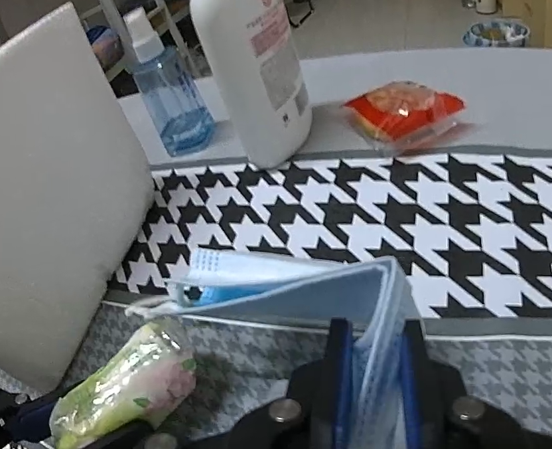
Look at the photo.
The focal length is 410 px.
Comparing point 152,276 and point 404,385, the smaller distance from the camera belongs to point 404,385.
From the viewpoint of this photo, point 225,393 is 181 mm away.
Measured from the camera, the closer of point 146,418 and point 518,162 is point 146,418.
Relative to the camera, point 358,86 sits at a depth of 326 mm.
